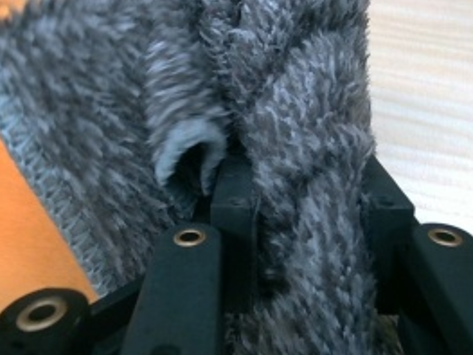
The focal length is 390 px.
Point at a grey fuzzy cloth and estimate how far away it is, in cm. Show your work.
Location: (123, 74)
Edges: (21, 169), (373, 143)
Apparent size = √((373 − 21)² + (169 − 143)²) = 353 px
Actual size ≈ 7.8 cm
Depth = focal length × actual size / apparent size = 390 × 7.8 / 353 = 8.6 cm
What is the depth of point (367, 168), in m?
0.09
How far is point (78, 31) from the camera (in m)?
0.09
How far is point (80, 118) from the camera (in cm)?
8.9
